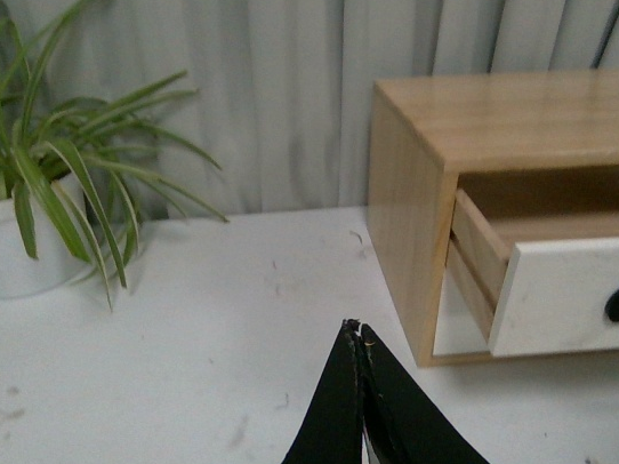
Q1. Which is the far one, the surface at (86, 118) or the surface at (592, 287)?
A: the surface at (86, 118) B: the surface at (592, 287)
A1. A

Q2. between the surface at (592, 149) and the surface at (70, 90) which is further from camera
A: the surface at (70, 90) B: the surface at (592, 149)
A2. A

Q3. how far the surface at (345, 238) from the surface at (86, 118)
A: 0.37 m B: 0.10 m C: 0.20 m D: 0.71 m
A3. A

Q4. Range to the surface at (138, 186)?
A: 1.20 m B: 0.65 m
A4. B

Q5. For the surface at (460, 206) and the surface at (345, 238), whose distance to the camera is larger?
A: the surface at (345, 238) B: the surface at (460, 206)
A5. A

